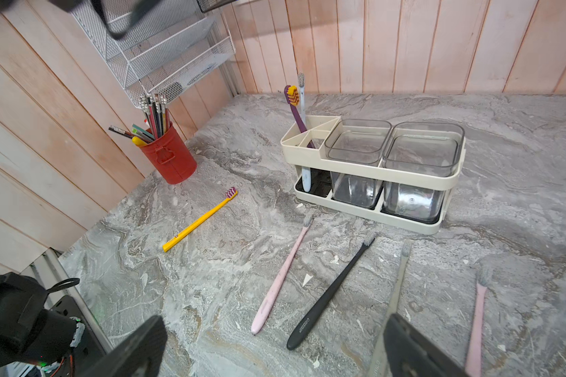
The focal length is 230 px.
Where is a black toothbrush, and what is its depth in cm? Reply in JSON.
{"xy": [333, 291], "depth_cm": 30.1}
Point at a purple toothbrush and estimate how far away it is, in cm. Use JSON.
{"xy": [296, 112], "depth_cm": 34.0}
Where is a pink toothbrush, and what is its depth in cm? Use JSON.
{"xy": [281, 277], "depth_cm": 33.7}
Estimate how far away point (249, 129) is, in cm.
67.6
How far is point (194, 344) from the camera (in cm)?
31.8
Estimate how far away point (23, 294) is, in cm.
29.2
